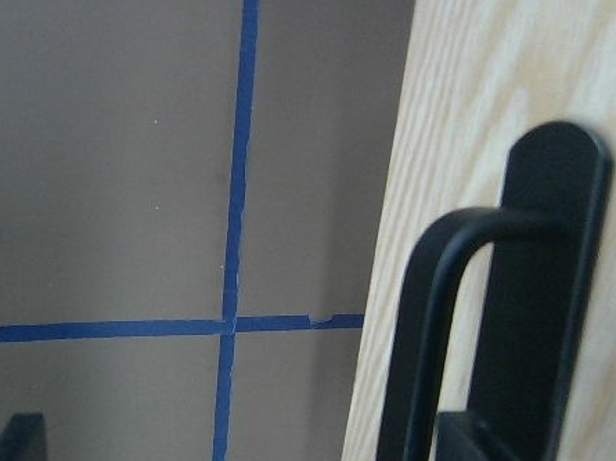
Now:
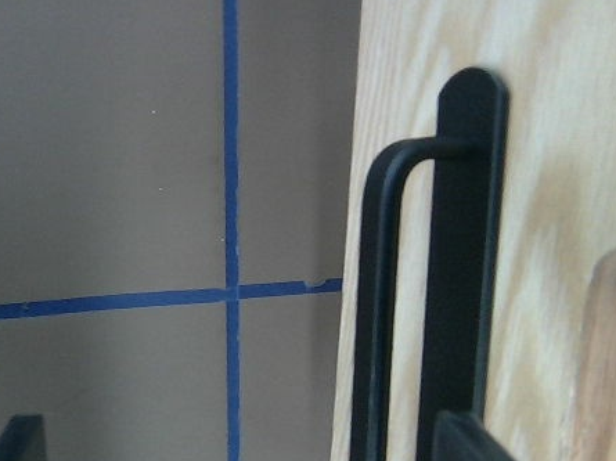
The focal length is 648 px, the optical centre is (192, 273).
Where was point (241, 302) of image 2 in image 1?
[237, 336]
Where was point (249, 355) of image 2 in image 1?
[242, 394]
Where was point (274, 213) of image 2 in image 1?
[281, 241]
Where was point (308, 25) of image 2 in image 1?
[333, 34]
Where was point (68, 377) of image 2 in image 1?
[39, 410]
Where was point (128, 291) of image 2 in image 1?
[112, 319]
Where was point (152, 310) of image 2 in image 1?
[138, 341]
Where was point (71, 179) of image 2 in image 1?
[55, 191]
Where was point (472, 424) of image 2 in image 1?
on the gripper
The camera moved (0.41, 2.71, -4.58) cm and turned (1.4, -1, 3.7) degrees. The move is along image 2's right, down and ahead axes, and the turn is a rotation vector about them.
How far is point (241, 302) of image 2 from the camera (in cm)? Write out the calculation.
Same point in image 1: (237, 336)
Lens distortion: small
Without the rotation = (237, 336) rotated by (-1.4, 1, -3.7) degrees = (253, 349)
Disparity in y = 349 - 302 = 47 px
Pixels from centre = 349 - 273 = 76 px
Depth = (focal length * move down - pixels from centre * move ahead) / disparity = (648 * 2.71 - 76 * (-4.58)) / 47 = (1756.08 - (-348.08)) / 47 = 2104.16 / 47 = 44.8 cm
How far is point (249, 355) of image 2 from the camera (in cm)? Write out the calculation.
Same point in image 1: (242, 394)
Lens distortion: small
Without the rotation = (242, 394) rotated by (-1.4, 1, -3.7) degrees = (262, 407)
Disparity in y = 407 - 355 = 52 px
Pixels from centre = 407 - 273 = 134 px
Depth = (focal length * move down - pixels from centre * move ahead) / disparity = (648 * 2.71 - 134 * (-4.58)) / 52 = (1756.08 - (-613.72)) / 52 = 2369.8 / 52 = 45.6 cm
